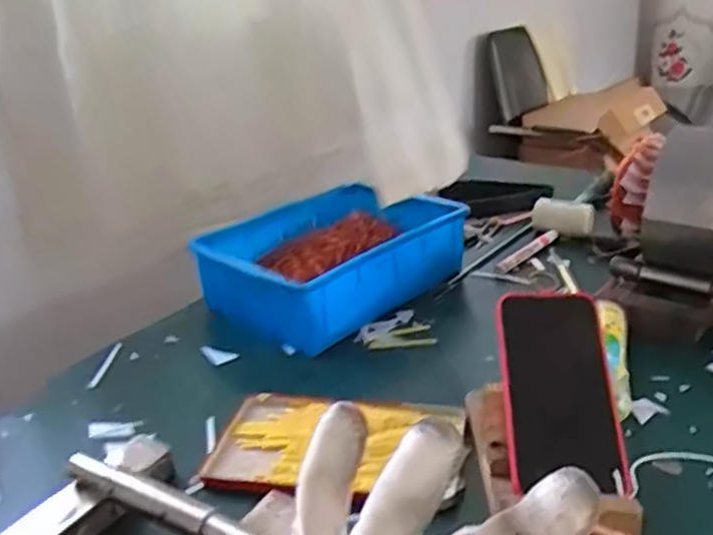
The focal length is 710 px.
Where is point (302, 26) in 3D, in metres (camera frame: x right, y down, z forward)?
(-0.108, -0.485, 1.425)

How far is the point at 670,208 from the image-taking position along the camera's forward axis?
2.260ft

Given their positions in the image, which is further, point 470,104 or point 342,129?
point 470,104

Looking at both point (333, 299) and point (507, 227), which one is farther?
point (507, 227)

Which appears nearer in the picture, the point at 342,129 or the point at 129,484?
the point at 129,484

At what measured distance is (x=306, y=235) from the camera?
33.33 inches

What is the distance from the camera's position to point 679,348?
2.191ft

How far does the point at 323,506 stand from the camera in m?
0.22

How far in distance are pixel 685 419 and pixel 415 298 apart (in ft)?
1.05

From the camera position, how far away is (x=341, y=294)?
2.365 ft

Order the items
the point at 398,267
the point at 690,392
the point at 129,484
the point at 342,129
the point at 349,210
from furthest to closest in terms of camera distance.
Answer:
the point at 342,129
the point at 349,210
the point at 398,267
the point at 690,392
the point at 129,484

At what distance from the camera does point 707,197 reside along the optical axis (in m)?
0.68

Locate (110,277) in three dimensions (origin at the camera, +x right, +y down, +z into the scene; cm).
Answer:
(-35.3, 1.5, 102.5)

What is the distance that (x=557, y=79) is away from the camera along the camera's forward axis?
2.09 metres

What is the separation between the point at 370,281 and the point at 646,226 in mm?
290

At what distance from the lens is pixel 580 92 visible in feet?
7.13

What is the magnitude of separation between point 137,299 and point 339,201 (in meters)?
0.38

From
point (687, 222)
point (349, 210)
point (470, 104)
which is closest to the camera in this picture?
point (687, 222)

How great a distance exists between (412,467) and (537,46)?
2.00 m

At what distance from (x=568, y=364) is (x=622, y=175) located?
227mm

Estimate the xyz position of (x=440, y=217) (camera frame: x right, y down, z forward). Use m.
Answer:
(0.097, -0.059, 0.817)

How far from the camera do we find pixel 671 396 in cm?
61.7

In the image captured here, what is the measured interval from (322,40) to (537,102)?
84.5 centimetres
